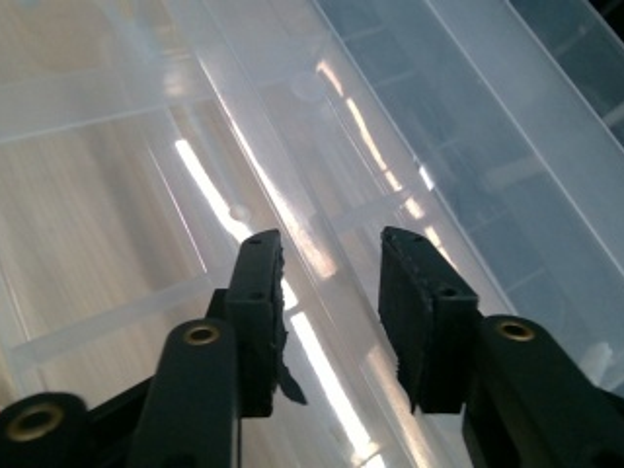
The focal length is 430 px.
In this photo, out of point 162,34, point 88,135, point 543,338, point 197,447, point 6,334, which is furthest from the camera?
point 162,34

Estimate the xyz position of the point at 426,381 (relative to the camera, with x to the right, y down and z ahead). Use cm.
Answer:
(2.1, 2.7, 7.7)

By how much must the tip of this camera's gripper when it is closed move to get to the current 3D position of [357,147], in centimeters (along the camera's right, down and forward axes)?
(3.4, -7.9, 24.4)

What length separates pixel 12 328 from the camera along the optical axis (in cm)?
23.0

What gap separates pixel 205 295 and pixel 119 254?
2.37 inches

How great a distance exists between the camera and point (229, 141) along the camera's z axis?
1.063ft

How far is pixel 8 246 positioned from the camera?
245 mm

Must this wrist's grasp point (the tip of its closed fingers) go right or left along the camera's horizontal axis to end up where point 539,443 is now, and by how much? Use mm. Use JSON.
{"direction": "right", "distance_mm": 22}

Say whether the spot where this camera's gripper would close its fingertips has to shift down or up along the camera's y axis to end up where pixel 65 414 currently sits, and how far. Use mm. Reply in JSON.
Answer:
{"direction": "down", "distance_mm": 17}

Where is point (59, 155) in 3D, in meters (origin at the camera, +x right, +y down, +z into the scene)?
(-0.169, -0.053, 0.277)

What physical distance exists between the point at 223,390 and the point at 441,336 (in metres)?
0.039

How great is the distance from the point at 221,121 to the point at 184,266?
0.397 ft

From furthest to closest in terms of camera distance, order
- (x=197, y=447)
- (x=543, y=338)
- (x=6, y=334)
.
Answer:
(x=6, y=334)
(x=543, y=338)
(x=197, y=447)

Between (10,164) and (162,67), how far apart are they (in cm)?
13.4

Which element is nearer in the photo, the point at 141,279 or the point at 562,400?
the point at 562,400

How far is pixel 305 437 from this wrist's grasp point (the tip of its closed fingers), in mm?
191

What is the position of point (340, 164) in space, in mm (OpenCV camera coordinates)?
(23, -56, 345)

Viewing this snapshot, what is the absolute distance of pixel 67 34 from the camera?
314 mm

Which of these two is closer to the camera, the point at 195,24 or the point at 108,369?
the point at 108,369

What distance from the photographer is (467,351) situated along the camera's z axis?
0.075 m

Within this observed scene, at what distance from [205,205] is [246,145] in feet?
0.201

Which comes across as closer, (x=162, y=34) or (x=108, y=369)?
(x=108, y=369)

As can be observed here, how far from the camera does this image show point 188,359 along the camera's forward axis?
2.46 inches

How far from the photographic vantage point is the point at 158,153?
30.1 cm

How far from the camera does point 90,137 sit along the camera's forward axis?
0.947 ft

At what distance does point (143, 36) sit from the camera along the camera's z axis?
1.104 ft

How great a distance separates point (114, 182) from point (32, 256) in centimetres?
6.9
